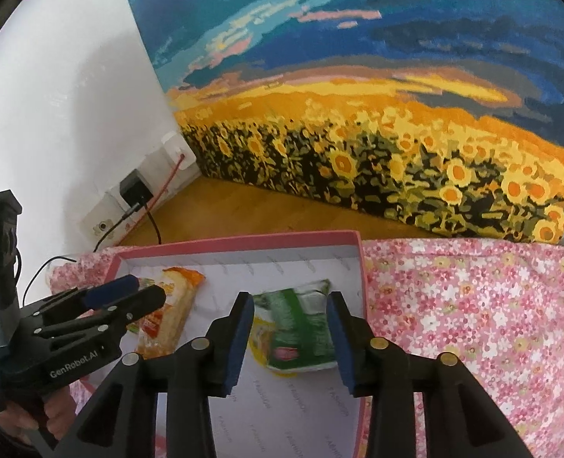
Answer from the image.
Can you tell if the spot at pixel (414, 294) is more than 3 in away from the camera?

yes

If I'm looking through this camera, how far away is the spot at pixel (485, 168)? (in inches)

Depth: 4.7 in.

Is the spot at pixel (370, 366) less than 6 in away from where the picture was taken?

yes

how far away is the spot at pixel (419, 143) from the camera in this shot
(in inches)

Its depth is about 5.8 in.

For this image, determine the depth of the spot at pixel (384, 269). (in inches)

That's 6.5 in.

Can you tell how far the spot at pixel (398, 335) is from the camera? (in inches)

5.3 in from the camera.

Give me the depth of the spot at pixel (227, 328). (in inches)

Depth: 3.4 in.

